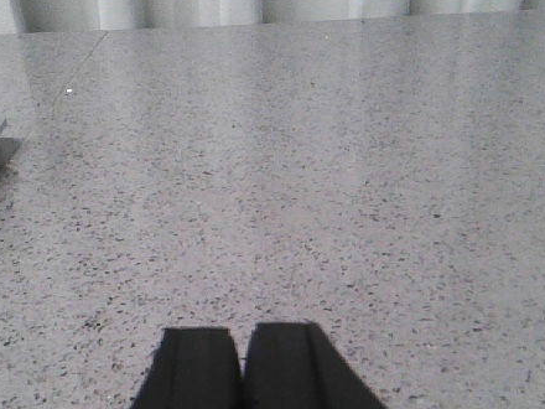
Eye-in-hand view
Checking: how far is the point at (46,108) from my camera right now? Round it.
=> approx. 45 cm
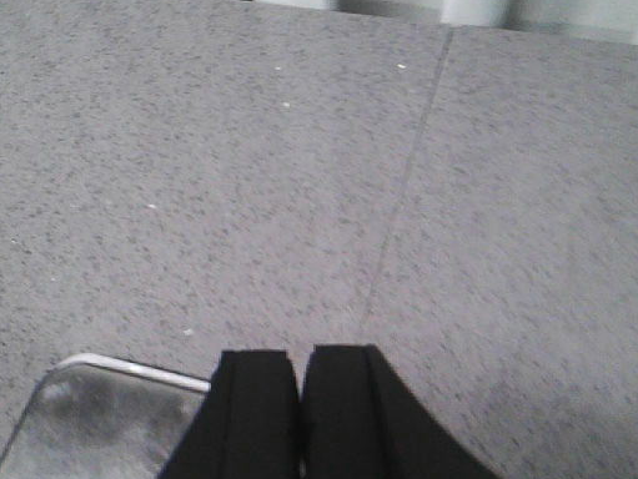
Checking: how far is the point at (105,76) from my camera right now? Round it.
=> approx. 45 cm
